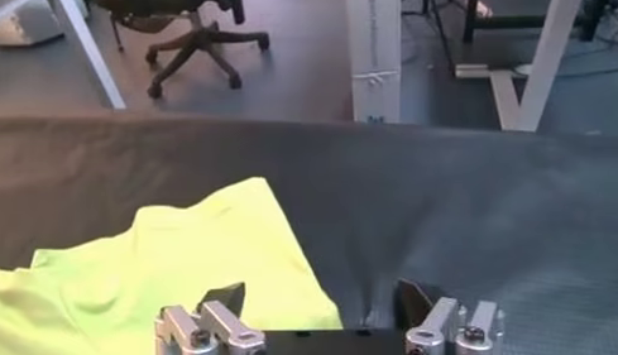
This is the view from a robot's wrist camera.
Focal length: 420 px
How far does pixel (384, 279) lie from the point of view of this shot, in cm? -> ~23.3 cm
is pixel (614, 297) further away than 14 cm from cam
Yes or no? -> yes
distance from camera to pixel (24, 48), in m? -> ~2.430 m
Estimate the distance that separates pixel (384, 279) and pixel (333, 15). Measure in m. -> ~2.264 m
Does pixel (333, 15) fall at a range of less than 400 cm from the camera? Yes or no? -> yes
